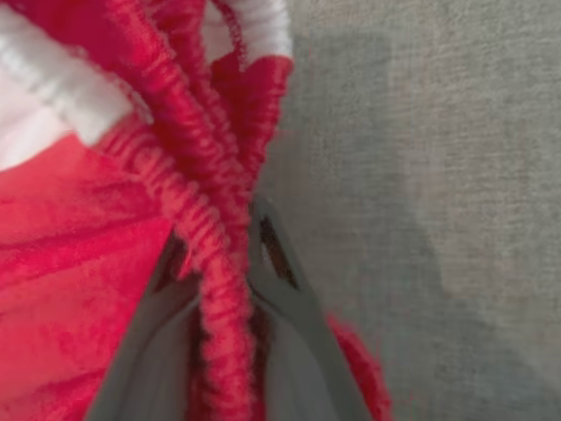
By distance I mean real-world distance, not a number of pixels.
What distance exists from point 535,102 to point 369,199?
0.04 meters

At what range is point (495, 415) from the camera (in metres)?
0.11

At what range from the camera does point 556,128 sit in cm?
10.6

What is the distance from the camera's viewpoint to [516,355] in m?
0.11

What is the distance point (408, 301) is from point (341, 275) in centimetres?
1.6

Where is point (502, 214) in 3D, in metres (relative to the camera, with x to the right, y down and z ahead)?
(0.044, 0.001, 0.110)

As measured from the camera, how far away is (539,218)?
0.11 metres

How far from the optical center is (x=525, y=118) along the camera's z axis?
0.354 ft

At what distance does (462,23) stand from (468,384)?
75 millimetres

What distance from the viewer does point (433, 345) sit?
0.12 meters

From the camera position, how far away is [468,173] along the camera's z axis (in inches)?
4.46

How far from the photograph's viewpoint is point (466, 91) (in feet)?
0.37

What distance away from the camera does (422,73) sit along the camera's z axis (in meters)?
0.12

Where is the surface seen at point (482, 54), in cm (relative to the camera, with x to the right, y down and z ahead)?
(4.2, -3.3, 11.2)

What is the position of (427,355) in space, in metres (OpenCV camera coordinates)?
(0.031, 0.030, 0.118)

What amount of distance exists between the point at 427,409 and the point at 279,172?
6.3 cm
